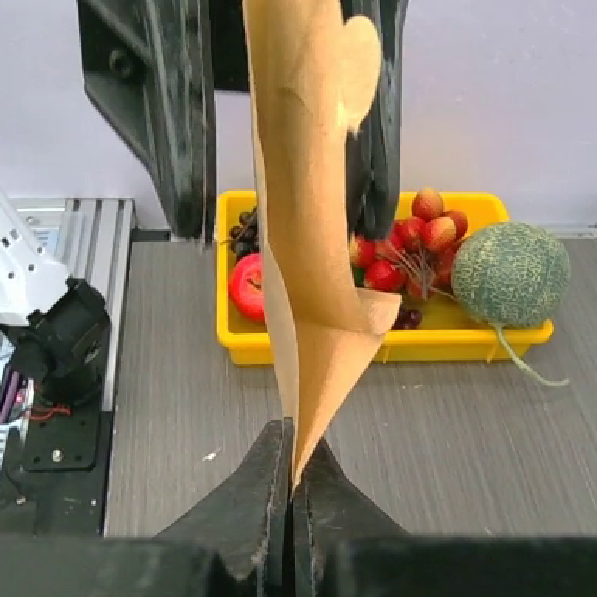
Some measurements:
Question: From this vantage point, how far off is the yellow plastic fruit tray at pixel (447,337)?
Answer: 66.2 centimetres

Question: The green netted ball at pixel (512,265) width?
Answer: 11.5 centimetres

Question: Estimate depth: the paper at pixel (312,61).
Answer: 10.2 centimetres

